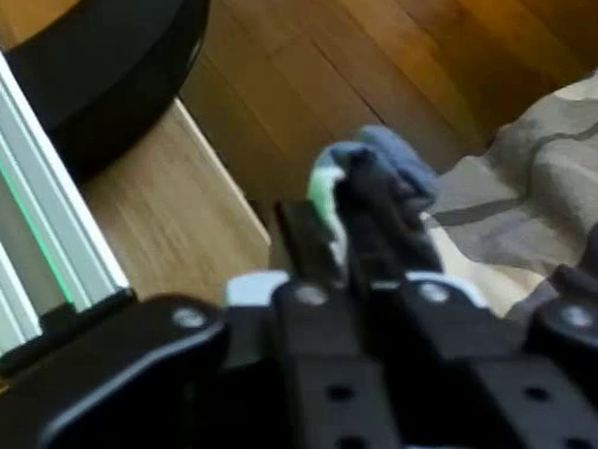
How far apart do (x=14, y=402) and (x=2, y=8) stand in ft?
0.687

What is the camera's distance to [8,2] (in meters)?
0.277

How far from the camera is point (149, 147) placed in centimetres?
26.0

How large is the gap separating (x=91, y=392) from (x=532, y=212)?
372 mm

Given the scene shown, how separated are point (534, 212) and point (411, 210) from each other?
0.978 feet

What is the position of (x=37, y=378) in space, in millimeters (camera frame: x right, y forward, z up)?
(-32, 105, -19)

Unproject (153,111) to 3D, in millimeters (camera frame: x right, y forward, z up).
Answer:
(-43, 254, 34)

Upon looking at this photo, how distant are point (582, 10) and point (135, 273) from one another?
106.5cm

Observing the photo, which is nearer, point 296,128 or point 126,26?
point 126,26

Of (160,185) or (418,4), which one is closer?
(160,185)

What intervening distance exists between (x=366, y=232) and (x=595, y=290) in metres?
0.241

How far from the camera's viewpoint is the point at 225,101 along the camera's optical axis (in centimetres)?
109.5

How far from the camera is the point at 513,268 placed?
401 millimetres

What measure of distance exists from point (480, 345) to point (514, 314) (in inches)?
10.40

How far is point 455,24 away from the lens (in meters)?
1.162

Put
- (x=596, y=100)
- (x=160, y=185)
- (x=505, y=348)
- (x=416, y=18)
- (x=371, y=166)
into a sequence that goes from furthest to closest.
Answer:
(x=416, y=18) → (x=596, y=100) → (x=160, y=185) → (x=371, y=166) → (x=505, y=348)

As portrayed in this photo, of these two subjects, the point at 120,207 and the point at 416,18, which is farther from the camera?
the point at 416,18

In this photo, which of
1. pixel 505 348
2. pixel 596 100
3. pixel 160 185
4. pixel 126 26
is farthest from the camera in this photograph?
pixel 596 100

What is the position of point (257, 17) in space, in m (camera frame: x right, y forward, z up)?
(-0.056, 1.144, 0.275)

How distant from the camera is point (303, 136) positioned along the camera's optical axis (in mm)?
1086

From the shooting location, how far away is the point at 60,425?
0.315 ft

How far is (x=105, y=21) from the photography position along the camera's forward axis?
9.17 inches

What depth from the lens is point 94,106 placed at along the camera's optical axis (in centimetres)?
22.5
